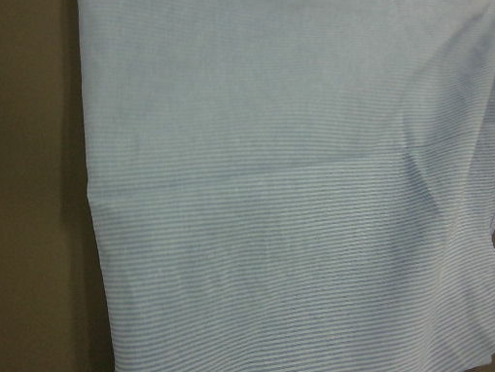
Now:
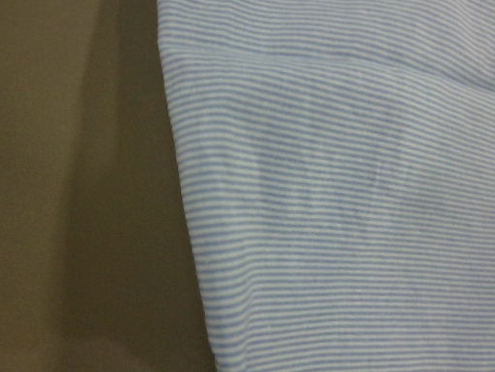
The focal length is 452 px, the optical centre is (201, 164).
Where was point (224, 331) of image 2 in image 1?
out of view
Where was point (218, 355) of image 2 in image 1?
out of view
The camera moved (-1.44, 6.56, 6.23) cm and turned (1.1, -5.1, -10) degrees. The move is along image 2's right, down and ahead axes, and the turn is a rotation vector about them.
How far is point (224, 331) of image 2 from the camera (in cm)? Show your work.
Same point in image 1: out of view, so can't triangulate
Estimated depth ≈ 16.3 cm
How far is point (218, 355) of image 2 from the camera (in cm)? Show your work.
Same point in image 1: out of view, so can't triangulate
Estimated depth ≈ 16.3 cm
